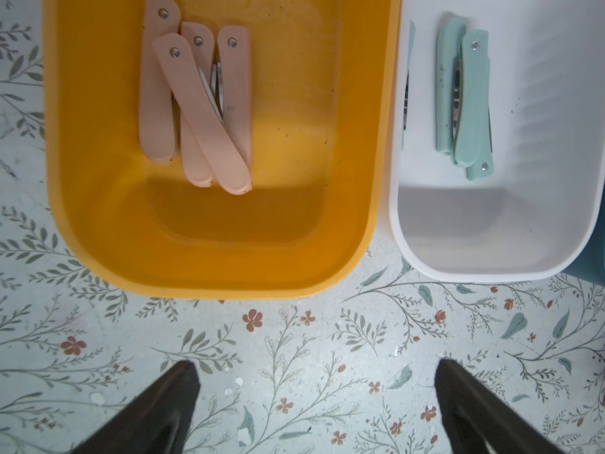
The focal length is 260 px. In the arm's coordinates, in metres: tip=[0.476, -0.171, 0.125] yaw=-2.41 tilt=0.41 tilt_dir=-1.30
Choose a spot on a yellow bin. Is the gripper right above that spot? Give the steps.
Yellow bin: at (170, 238)
Spot straight below the gripper: (295, 279)
Gap right in the picture ≈ -0.090 m
Gap up in the picture ≈ 0.035 m
Picture right, in the arm's axes = (cos(yaw), sin(yaw)) = (cos(-2.41), sin(-2.41)) = (-0.744, -0.668)
Picture up, in the arm's axes = (-sin(yaw), cos(yaw)) = (0.668, -0.744)
Move = gap right × picture right + gap up × picture up = -0.090 × (-0.744, -0.668) + 0.035 × (0.668, -0.744) = (0.090, 0.034) m
Target = tip + move = (0.476, -0.171) + (0.090, 0.034) = (0.566, -0.137) m
Distance to move = √(0.090² + 0.034²) = 0.096 m
Lined up (within 0.02 m)? 0.096 ≥ 0.02, so no
